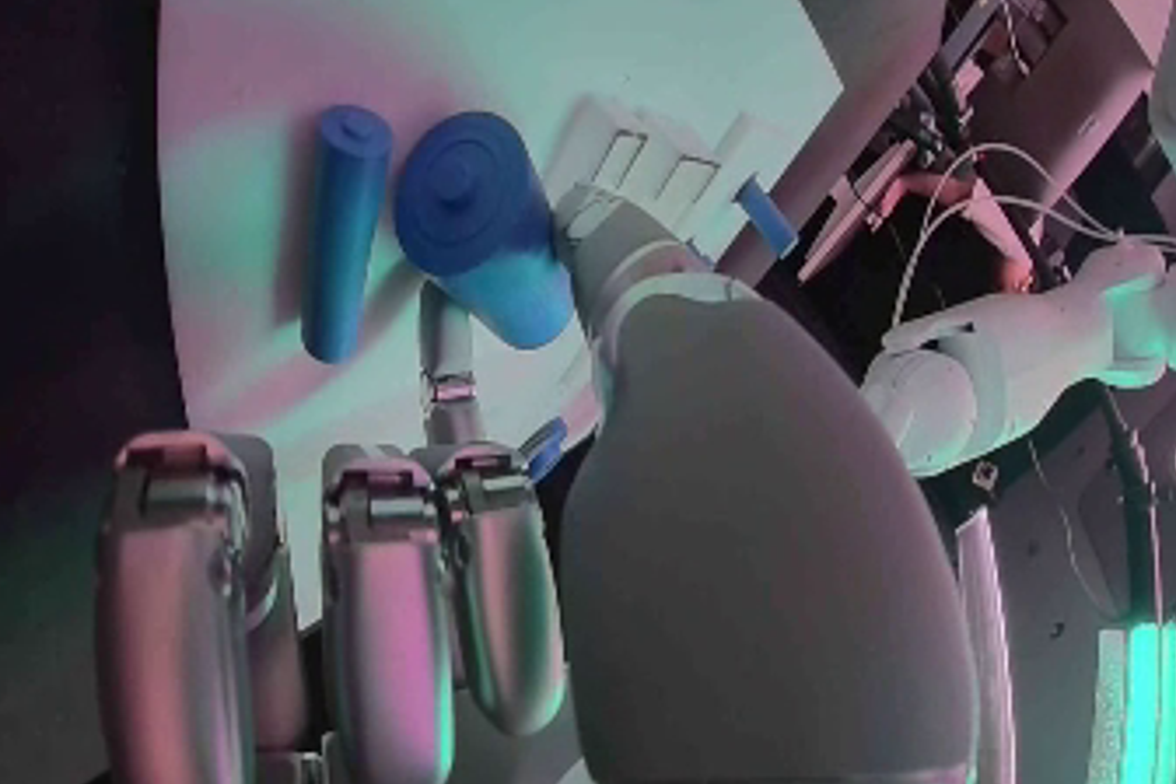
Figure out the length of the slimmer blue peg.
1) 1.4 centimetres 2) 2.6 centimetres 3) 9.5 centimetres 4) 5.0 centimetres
4
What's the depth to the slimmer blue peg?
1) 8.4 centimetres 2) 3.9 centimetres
1
